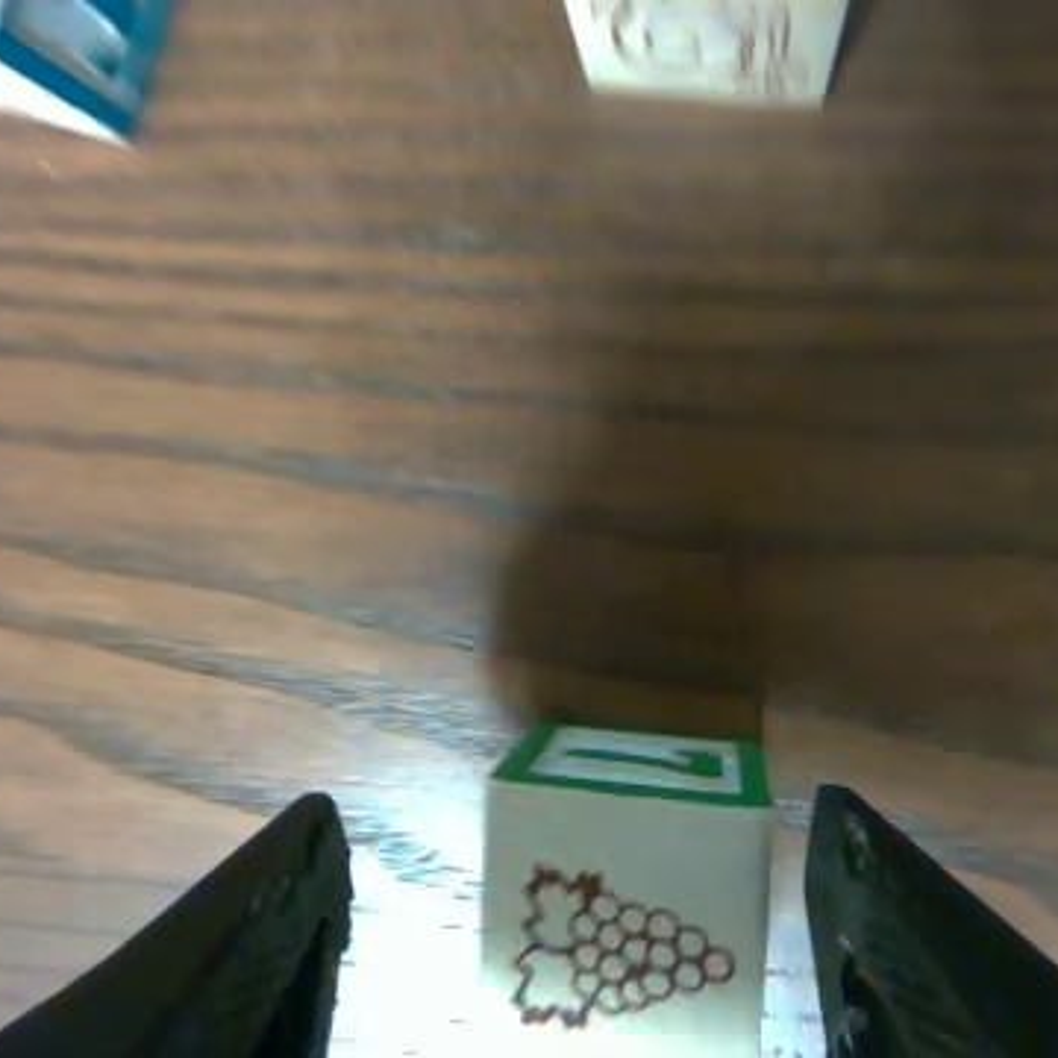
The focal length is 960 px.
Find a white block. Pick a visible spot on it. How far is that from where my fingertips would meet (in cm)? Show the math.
Where the fingertips would meet: at (556, 875), depth ≈ 9.5 cm
White block: at (695, 48), depth ≈ 10.9 cm
Forward = object depth - fingertip depth = 10.9 - 9.5 = 1.4 cm
Right of the fingertips ≈ 1.6 cm
Down from the fingertips ≈ -8.9 cm
Total distance = √(forward² + right² + down²) = √(1.4² + 1.6² + (-8.9)²) = 9.2 cm
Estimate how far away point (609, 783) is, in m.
0.10
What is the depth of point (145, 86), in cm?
13.6
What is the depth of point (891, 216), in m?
0.12
